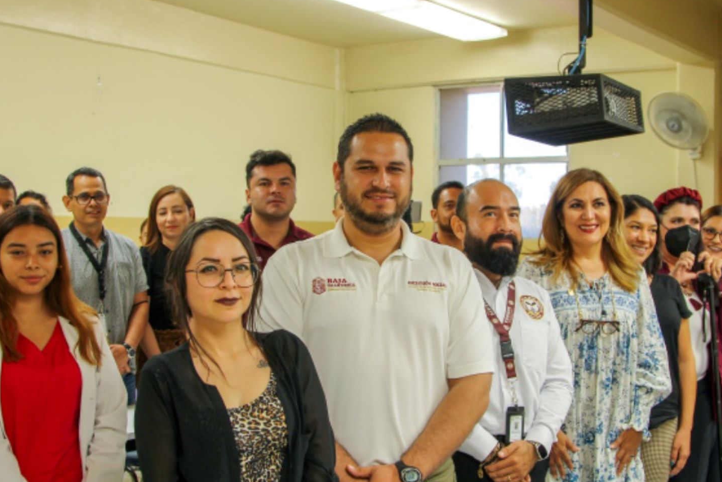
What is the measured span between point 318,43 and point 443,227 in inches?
207

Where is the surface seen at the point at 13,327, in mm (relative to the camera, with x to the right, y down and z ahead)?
(-937, 234, 2302)

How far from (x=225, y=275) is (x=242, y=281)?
4 cm

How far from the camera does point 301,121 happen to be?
30.3ft

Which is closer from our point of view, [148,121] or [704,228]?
[704,228]

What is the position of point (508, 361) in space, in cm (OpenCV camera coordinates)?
(44, 36, 249)

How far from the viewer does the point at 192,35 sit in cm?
805

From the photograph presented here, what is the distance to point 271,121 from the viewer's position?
889 cm

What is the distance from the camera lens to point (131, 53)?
24.7 ft

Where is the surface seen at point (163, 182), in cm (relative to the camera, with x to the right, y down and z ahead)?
(-183, -54, 787)

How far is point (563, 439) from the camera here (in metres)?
2.62

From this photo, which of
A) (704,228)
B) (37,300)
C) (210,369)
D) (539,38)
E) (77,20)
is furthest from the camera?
(539,38)

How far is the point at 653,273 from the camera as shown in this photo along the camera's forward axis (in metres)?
3.28

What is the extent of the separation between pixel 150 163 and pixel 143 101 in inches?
21.7

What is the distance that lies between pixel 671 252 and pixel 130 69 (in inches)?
218

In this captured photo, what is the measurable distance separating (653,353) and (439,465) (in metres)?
1.06

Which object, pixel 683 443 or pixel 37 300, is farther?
pixel 683 443

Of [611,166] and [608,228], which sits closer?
[608,228]

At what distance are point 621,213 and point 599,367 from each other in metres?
0.56

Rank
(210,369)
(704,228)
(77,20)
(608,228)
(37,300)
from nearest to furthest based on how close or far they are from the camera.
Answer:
(210,369) → (37,300) → (608,228) → (704,228) → (77,20)

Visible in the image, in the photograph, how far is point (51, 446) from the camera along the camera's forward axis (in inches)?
88.7

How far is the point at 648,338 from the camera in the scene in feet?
9.09

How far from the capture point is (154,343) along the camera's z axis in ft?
14.1
